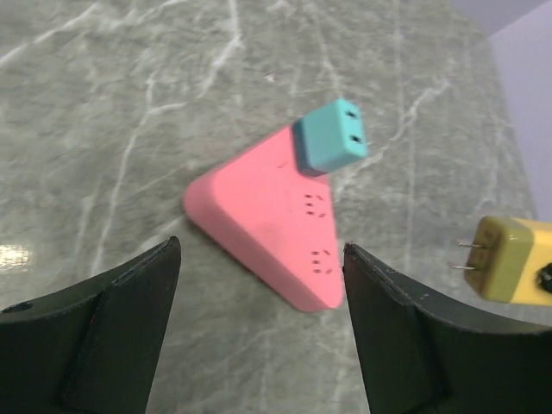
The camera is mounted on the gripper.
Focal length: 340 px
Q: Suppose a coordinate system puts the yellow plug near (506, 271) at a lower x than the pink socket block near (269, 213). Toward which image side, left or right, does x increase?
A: left
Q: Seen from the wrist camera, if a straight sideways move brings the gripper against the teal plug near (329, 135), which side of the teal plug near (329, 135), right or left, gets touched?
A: left
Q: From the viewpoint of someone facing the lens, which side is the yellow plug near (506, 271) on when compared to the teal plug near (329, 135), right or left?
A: left
